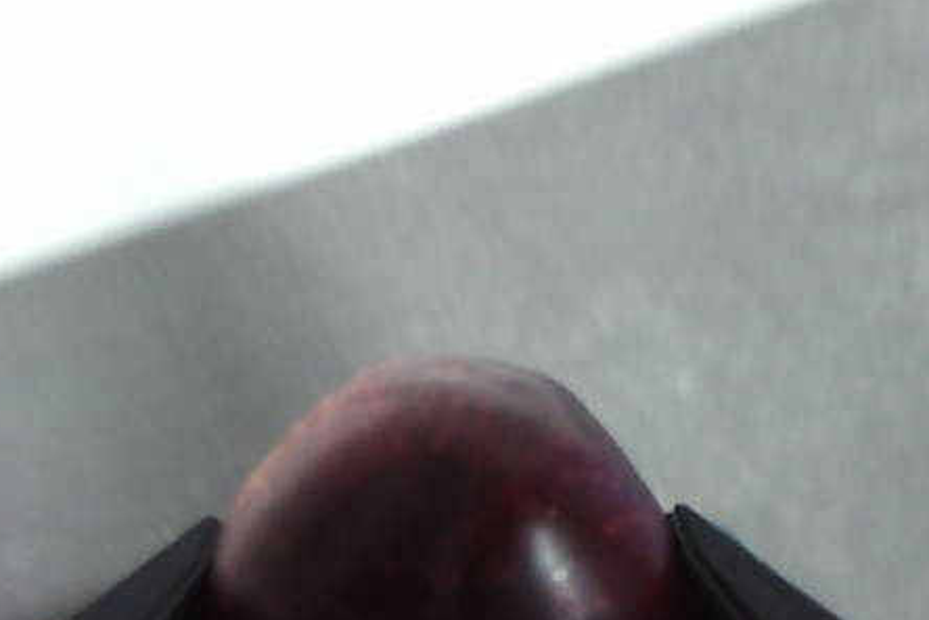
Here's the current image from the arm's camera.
claw tip to the plum at pixel 446,593 distance (cm): 4
